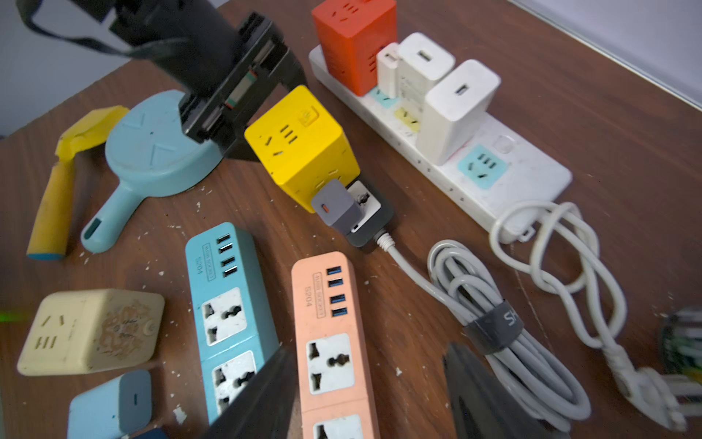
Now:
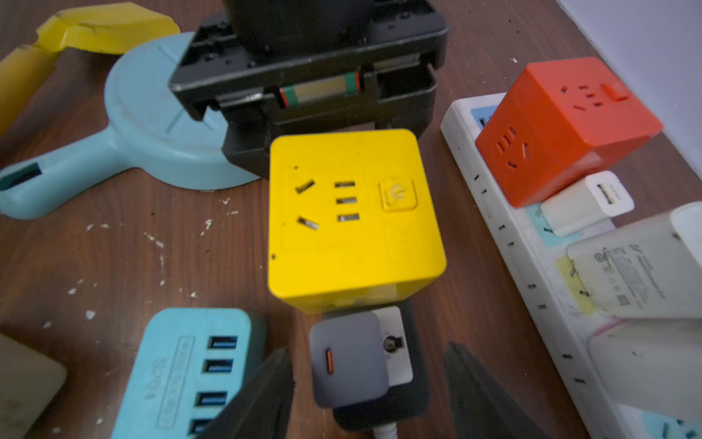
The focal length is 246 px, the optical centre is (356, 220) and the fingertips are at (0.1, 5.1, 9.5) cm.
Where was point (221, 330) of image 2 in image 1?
[220, 234]
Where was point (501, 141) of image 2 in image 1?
[332, 61]
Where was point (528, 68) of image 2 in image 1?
[313, 13]
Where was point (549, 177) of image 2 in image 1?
[355, 67]
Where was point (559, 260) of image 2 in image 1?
[396, 111]
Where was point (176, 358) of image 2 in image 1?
[204, 254]
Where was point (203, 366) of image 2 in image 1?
[218, 251]
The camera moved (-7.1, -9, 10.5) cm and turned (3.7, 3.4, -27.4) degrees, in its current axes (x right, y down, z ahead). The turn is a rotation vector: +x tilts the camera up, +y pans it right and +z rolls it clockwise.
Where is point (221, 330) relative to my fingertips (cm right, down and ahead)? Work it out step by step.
Same point in image 1: (220, 234)
Lens distortion: small
With the camera's turn undone = (220, 234) rotated by (-3.7, -3.4, 27.4) degrees = (207, 180)
Shift in y = 180 - 330 = -150 px
Pixels from centre = 180 - 220 = -40 px
Depth = (focal length * move down - pixels from centre * move ahead) / shift = (246 * (-9) - (-40) * 10.5) / (-150) = (-2214 - (-420)) / (-150) = -1794 / (-150) = 12.0 cm
Right of the camera: about -6.7 cm
Down from the camera: about 5.0 cm
Offset = (right, down, depth) - fingertips = (-6.7, 5.0, 12.0) - (0.1, 5.1, 9.5) = (-6.8, -0.1, 2.5) cm
Would closing now pinch that exact spot? no
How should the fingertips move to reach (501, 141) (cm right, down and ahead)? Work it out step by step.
Same point in image 1: (332, 61)
Lens distortion: small
With the camera's turn undone = (332, 61) rotated by (-3.7, -3.4, 27.4) degrees = (388, 85)
Shift in x = 388 - 501 = -113 px
Pixels from centre = 388 - 356 = 32 px
Depth = (focal length * move right - pixels from centre * move ahead) / shift = (246 * (-7.1) - 32 * 10.5) / (-113) = (-1746.6 - 336) / (-113) = -2082.6 / (-113) = 18.4 cm
Right of the camera: about 10.8 cm
Down from the camera: about -5.6 cm
Offset = (right, down, depth) - fingertips = (10.8, -5.6, 18.4) - (0.1, 5.1, 9.5) = (10.7, -10.7, 8.9) cm
Would closing now pinch that exact spot? no
